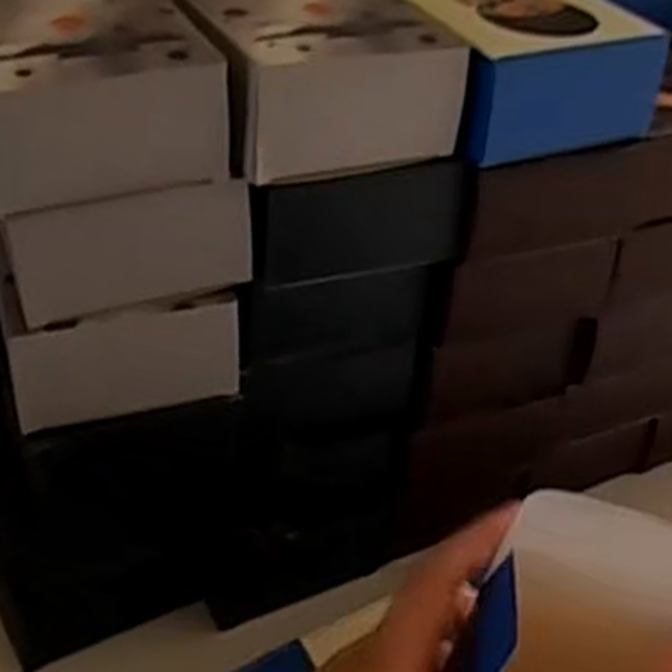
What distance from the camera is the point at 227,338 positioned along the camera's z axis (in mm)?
408

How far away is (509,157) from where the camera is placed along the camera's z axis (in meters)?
0.407

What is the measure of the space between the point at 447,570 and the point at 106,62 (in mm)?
197

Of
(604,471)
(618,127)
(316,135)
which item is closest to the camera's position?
(316,135)

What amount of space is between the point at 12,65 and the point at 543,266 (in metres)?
0.237

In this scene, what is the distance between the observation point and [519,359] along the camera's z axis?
19.30 inches

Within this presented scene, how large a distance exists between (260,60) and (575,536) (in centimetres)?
18.7

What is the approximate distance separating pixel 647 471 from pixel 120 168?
0.377 meters

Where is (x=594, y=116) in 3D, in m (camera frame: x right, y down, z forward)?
(0.104, -0.088, 0.418)

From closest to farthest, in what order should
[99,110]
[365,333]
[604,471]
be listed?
[99,110]
[365,333]
[604,471]

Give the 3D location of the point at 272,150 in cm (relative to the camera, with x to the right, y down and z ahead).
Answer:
(-2.2, -6.5, 36.4)

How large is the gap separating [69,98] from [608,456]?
36.6 centimetres

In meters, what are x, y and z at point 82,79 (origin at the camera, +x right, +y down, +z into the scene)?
(-0.079, -0.081, 0.328)

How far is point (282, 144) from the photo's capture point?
36.5 cm

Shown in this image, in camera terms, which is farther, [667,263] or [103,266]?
[667,263]

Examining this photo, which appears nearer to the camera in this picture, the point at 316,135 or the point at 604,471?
the point at 316,135

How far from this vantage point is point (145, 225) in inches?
14.59

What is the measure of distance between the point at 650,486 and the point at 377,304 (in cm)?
23.0

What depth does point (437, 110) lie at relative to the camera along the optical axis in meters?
0.390

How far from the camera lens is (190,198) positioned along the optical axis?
0.371 m

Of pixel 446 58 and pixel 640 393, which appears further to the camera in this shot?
pixel 640 393

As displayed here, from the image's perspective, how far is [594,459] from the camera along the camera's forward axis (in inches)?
22.33

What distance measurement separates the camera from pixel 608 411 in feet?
1.795
